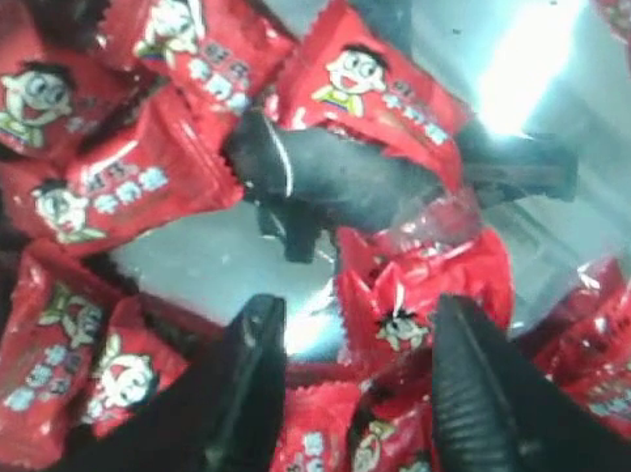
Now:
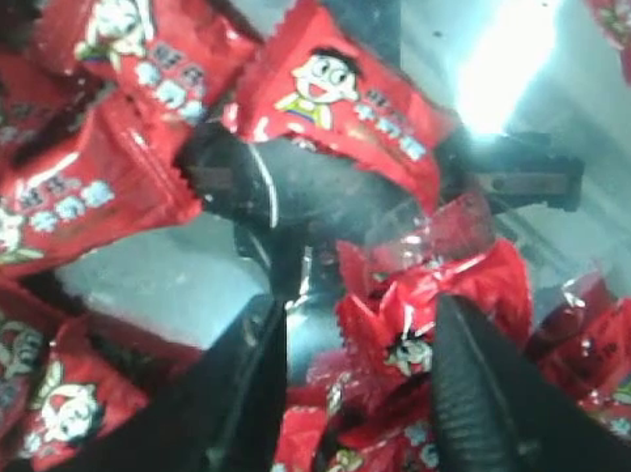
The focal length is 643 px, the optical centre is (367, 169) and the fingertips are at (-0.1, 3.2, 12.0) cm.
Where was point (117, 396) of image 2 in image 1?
[169, 367]
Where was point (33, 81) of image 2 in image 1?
[98, 76]
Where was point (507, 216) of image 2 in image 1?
[508, 206]
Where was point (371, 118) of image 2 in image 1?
[398, 106]
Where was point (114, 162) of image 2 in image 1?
[167, 151]
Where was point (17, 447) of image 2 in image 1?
[81, 413]
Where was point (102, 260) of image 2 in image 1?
[154, 243]
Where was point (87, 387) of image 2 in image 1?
[142, 358]
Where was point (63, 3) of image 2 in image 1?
[123, 7]
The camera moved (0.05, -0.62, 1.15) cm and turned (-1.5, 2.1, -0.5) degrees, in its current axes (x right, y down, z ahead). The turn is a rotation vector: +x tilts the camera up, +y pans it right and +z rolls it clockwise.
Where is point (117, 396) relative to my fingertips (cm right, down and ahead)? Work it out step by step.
In image 1: (169, 367)
Lens distortion: small
With the camera's turn undone = (169, 367) rotated by (1.5, -2.1, 0.5) degrees = (143, 349)
Disparity in y = 349 - 396 = -47 px
Pixels from centre = 349 - 169 = 180 px
Depth = (focal length * move down - pixels from centre * move ahead) / disparity = (643 * (-0.62) - 180 * 1.15) / (-47) = (-398.66 - 207) / (-47) = -605.66 / (-47) = 12.9 cm
Right of the camera = (x - centre x) * depth / focal length = (117 - 367) * 12.9 / 643 = -5.0 cm
Down from the camera = (y - centre y) * depth / focal length = (396 - 169) * 12.9 / 643 = 4.6 cm
Offset = (right, down, depth) - fingertips = (-5.0, 4.6, 12.9) - (-0.1, 3.2, 12.0) = (-4.9, 1.4, 0.9) cm
If I closed now, would that point be between the fingertips? maybe
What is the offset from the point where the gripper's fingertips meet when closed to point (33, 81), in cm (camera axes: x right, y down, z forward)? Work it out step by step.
In image 1: (98, 76)
Lens distortion: small
With the camera's turn undone = (98, 76) rotated by (1.5, -2.1, 0.5) degrees = (70, 55)
Disparity in x = 70 - 33 = 37 px
Pixels from centre = 70 - 367 = -297 px
Depth = (focal length * move right - pixels from centre * move ahead) / disparity = (643 * 0.05 - (-297) * 1.15) / 37 = (32.15 - (-341.55)) / 37 = 373.7 / 37 = 10.1 cm
Right of the camera = (x - centre x) * depth / focal length = (33 - 367) * 10.1 / 643 = -5.2 cm
Down from the camera = (y - centre y) * depth / focal length = (81 - 169) * 10.1 / 643 = -1.4 cm
Offset = (right, down, depth) - fingertips = (-5.2, -1.4, 10.1) - (-0.1, 3.2, 12.0) = (-5.1, -4.6, -1.9) cm
If I closed now, would that point be between the fingertips? no
